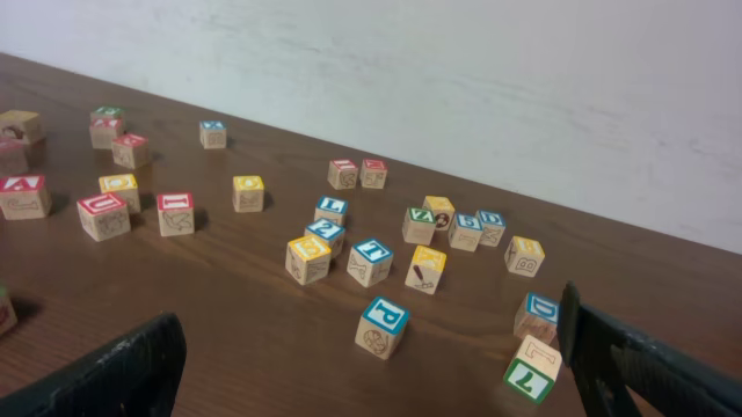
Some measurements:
Compared to the green-edged block near (524, 378), is the yellow block near (429, 258) down or up on screen?
[1] up [2] down
[1]
If the gripper wants to steer clear of the green-edged block near (524, 378), which way should it move laterally?
[1] left [2] right
[1]
Relative to the gripper, is the yellow block near (429, 258) positioned on the left or the right in this image?
[1] right [2] left
[1]
